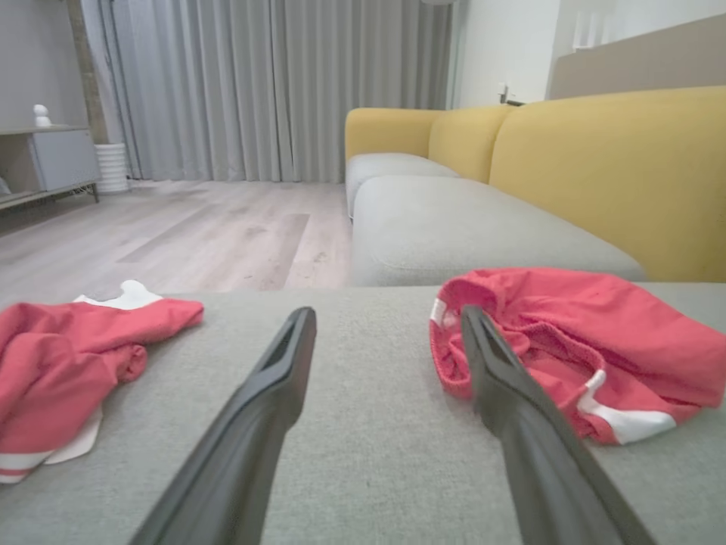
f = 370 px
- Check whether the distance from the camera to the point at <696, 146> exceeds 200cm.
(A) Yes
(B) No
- (B)
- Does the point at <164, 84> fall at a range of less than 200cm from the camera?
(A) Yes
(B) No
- (B)
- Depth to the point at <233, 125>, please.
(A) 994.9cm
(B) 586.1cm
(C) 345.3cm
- (C)
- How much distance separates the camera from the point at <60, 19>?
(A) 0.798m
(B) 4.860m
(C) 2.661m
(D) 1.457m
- (C)
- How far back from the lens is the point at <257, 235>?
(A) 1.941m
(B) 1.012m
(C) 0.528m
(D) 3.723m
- (A)
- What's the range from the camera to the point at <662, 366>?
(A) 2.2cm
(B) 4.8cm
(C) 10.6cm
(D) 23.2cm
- (D)
